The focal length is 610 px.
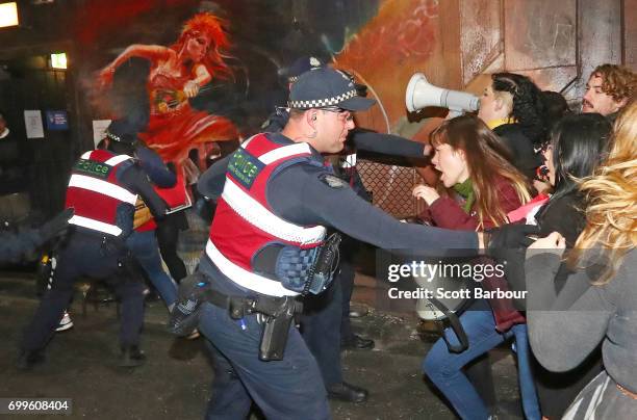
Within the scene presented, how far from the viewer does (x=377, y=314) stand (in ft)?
19.6

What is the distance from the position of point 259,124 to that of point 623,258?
5.38 m

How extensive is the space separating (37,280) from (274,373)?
5359mm

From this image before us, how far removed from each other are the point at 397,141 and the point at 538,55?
1.76m

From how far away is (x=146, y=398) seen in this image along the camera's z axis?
178 inches

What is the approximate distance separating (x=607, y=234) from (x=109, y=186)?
3.64m

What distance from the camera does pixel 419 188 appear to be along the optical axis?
290 centimetres

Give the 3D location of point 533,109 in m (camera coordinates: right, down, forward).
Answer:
(1.40, -0.66, 3.95)

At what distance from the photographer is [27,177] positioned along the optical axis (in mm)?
8031

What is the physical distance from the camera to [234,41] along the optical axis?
6.63 metres

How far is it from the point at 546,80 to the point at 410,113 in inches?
48.6

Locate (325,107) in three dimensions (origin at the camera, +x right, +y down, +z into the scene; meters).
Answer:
(0.03, -0.46, 2.71)

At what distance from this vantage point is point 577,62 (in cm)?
509

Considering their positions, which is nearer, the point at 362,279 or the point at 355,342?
the point at 355,342

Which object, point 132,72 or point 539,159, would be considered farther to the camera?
point 132,72

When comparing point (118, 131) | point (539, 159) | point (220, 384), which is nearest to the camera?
point (220, 384)

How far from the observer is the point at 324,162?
2629 millimetres

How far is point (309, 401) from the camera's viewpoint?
8.52 ft

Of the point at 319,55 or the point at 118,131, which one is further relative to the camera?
the point at 319,55

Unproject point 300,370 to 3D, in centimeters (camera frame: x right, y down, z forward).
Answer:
(-8, 69, 262)

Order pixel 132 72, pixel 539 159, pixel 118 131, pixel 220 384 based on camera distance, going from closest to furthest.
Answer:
pixel 220 384
pixel 539 159
pixel 118 131
pixel 132 72

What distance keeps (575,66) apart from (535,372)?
3.20 metres

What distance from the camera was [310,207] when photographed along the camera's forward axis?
2336 millimetres
